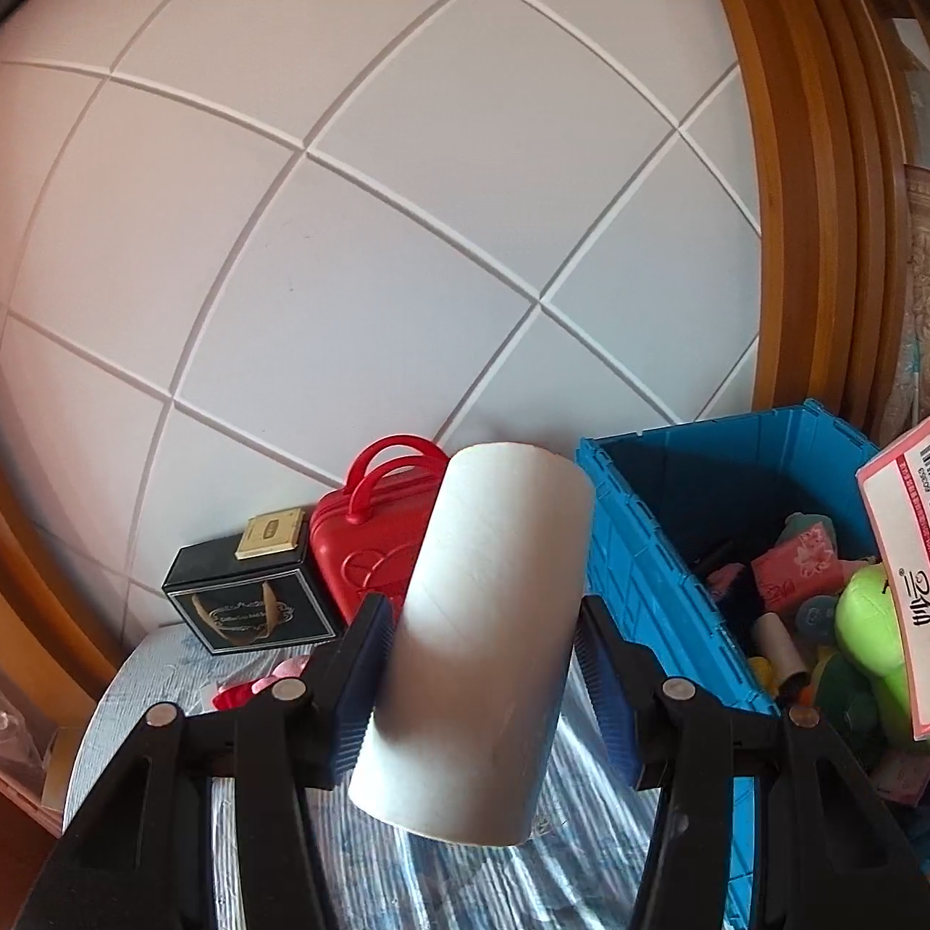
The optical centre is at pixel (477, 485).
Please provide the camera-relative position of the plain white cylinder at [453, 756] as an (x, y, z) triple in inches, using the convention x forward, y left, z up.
(3.1, 0.2, -2.1)
